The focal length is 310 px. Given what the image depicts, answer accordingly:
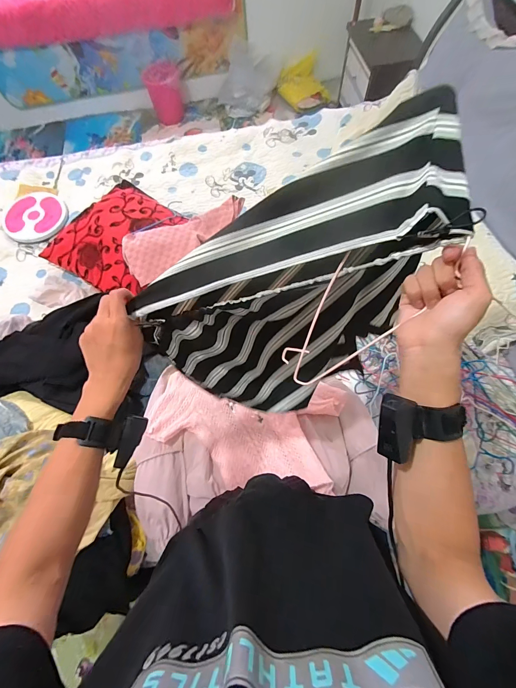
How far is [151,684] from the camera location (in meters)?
0.213

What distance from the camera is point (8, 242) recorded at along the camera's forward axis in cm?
120.7

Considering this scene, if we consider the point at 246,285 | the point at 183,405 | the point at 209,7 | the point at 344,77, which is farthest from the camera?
the point at 344,77

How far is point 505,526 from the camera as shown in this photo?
114.9 centimetres

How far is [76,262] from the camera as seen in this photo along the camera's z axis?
1.091 m

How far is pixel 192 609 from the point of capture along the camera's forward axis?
29.2 cm

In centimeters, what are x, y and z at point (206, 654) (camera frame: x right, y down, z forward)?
(-3.9, 23.5, 23.2)

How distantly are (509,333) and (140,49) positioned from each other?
248.8 centimetres

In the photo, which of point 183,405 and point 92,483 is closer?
point 92,483

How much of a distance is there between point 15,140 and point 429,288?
9.050 feet

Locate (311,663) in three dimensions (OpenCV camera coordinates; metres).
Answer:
(0.037, 0.222, 0.212)

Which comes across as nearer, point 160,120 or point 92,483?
point 92,483

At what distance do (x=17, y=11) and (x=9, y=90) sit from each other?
0.422m

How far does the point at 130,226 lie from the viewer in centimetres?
106.5

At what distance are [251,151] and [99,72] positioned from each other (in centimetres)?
135.7

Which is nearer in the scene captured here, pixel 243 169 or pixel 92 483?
pixel 92 483

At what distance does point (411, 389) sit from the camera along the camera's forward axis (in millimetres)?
336

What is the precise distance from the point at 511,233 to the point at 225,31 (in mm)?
2037

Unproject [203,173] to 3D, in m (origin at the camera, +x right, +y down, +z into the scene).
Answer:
(-0.244, -0.757, 1.360)

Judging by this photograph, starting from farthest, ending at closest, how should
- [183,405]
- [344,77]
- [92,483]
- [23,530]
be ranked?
[344,77], [183,405], [92,483], [23,530]

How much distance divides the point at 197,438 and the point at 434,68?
163.1 centimetres

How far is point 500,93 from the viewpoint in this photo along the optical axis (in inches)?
40.51

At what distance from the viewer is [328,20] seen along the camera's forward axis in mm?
1922
